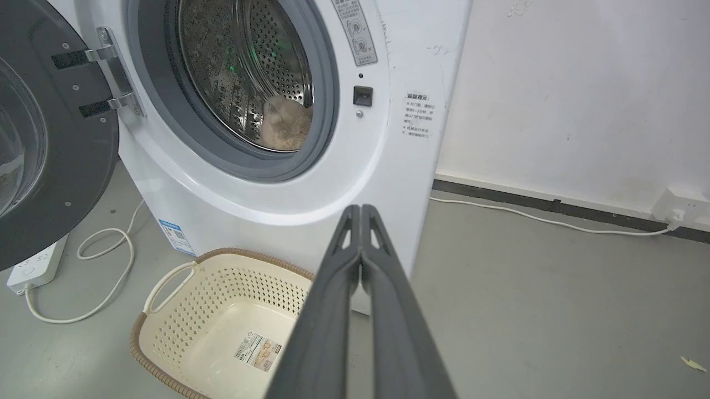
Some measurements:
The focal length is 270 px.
The surface at x=144, y=41 and the bear at x=287, y=124 are 10.0 inches apart.
The estimated depth of the surface at x=108, y=45 from the camera is 15.5 inches.
The bear at x=287, y=124 appears at a camera distance of 21.9 inches.
